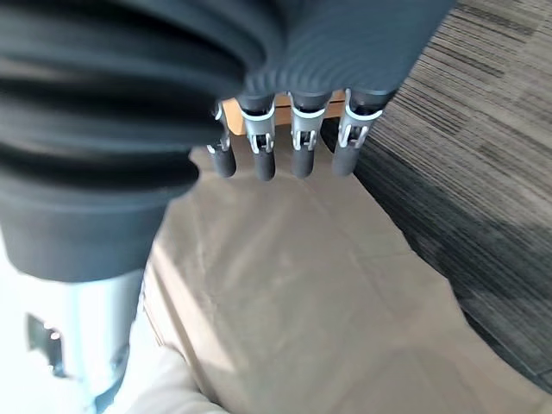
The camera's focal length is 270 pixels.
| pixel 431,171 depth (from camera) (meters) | 0.64 |
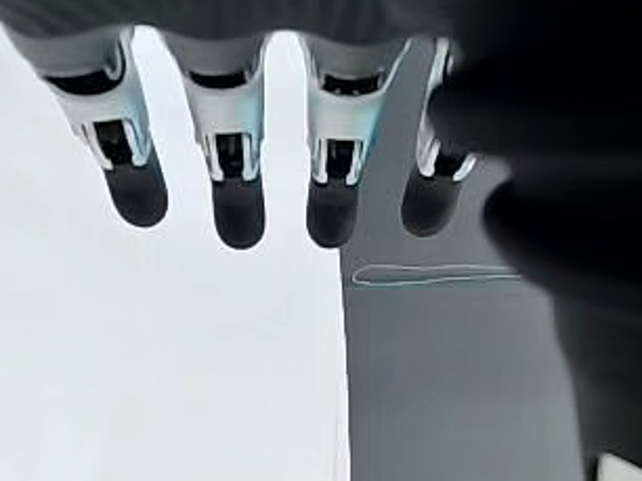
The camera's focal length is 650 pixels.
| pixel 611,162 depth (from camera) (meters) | 0.06 |
